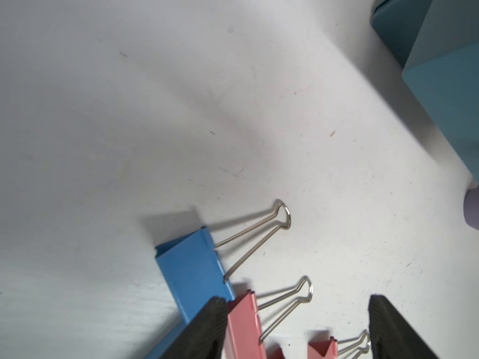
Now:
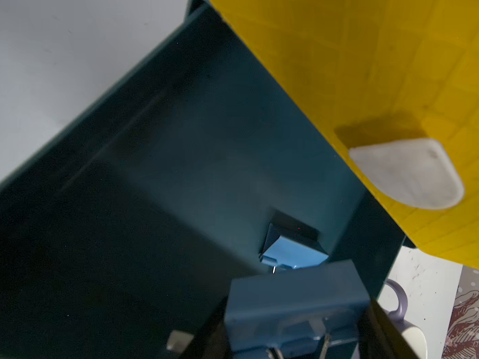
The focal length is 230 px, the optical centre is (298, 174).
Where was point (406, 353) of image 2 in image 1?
on the gripper
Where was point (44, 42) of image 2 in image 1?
out of view
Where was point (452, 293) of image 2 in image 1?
out of view
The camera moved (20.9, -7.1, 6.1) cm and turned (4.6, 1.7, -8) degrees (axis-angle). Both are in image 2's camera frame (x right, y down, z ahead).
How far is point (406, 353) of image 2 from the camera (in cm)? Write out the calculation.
Match in image 1: it moves with the camera, so can't triangulate
Depth by eye: about 6.4 cm
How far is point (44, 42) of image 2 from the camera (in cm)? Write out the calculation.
Match in image 1: out of view, so can't triangulate
Depth by eye: about 16.4 cm
